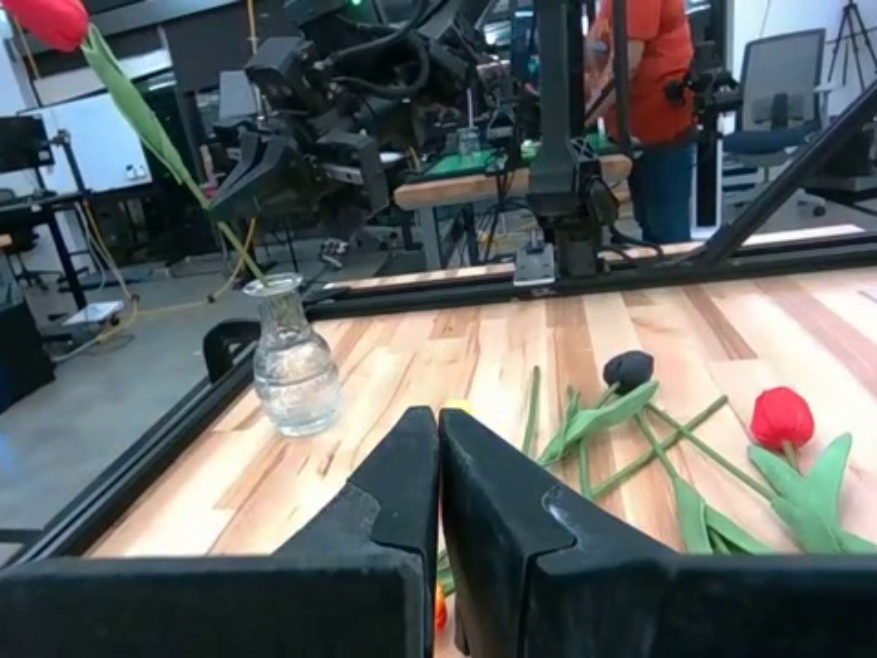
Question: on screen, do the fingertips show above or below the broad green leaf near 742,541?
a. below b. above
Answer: b

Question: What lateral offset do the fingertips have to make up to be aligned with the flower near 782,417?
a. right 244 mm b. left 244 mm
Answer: a

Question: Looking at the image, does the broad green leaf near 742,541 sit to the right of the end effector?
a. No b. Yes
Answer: b

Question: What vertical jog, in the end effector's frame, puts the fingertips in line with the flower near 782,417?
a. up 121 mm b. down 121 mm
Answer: b

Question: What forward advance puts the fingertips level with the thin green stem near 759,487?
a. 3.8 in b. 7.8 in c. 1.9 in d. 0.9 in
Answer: b

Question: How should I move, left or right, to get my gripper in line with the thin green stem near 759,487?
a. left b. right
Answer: b

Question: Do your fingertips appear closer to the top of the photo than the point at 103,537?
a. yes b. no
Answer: a

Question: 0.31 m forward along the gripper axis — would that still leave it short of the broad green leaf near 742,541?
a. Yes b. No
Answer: b

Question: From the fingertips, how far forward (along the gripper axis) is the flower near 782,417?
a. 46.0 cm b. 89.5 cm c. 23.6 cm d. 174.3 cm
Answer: c

